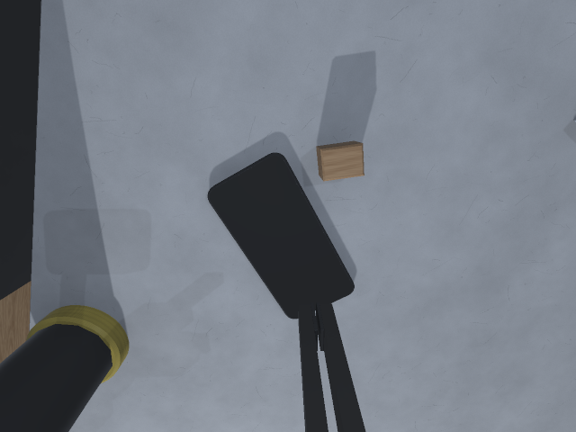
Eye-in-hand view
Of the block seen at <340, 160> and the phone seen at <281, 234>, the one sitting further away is the phone.
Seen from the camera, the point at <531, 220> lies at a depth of 26 centimetres.
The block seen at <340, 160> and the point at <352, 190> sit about 5 centimetres from each other.
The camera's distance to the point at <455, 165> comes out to 24 centimetres.
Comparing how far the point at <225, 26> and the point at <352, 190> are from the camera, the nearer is the point at <225, 26>.
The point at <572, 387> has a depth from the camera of 33 centimetres.
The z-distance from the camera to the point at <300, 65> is 21 centimetres.
